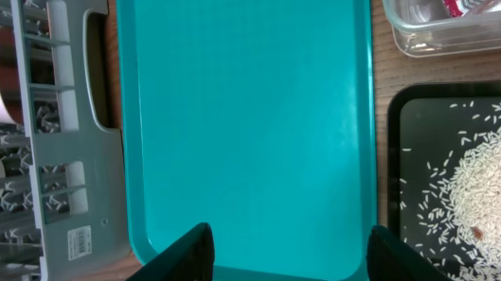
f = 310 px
How far ahead of your fingertips is the teal tray @ <246, 33>, counting only the way the gripper faces, in cm?
Answer: 27.6 cm
Is the gripper currently to the right of the teal tray @ <246, 33>, so that it must move left? True or false?
Answer: true
Which way, up or down in the wrist camera picture, should the jaws move so they point straight at the teal tray @ <246, 33>?
Answer: up
